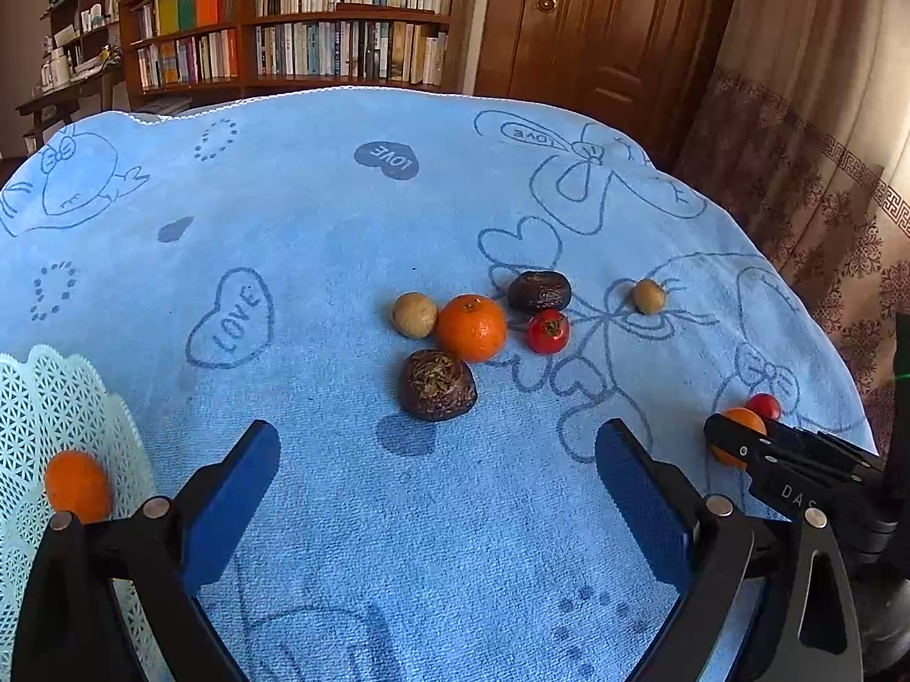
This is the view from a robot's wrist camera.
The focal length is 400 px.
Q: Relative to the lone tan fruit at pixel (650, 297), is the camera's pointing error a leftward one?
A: Yes
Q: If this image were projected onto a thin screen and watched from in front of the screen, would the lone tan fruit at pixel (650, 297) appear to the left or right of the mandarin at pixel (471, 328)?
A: Right
